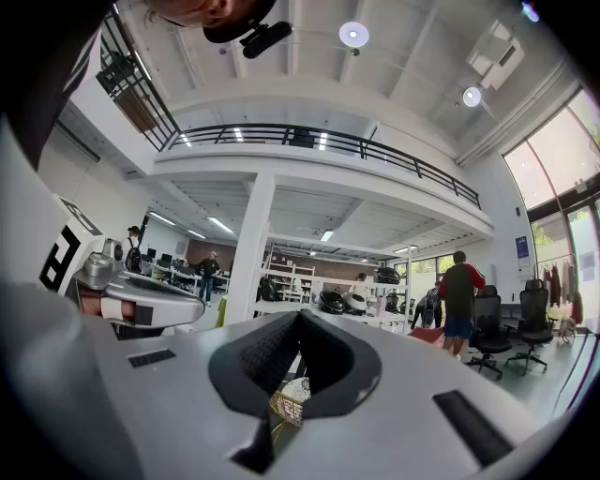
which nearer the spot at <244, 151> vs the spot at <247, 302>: the spot at <247, 302>
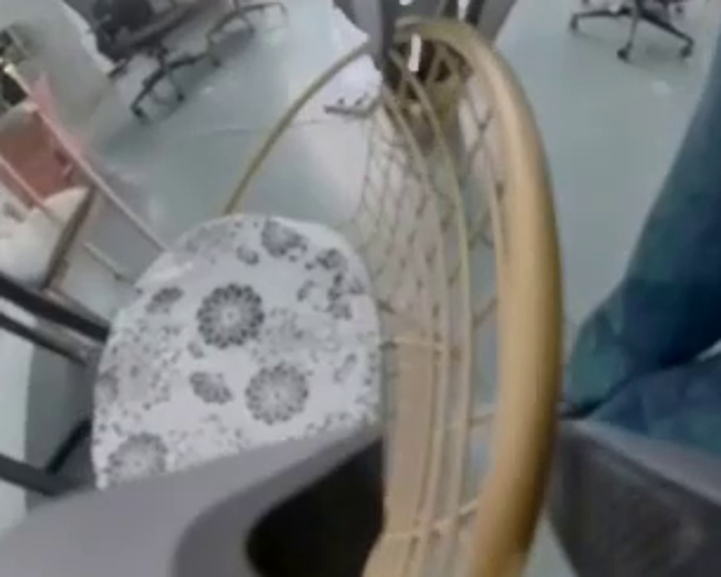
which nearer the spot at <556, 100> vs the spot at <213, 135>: the spot at <556, 100>
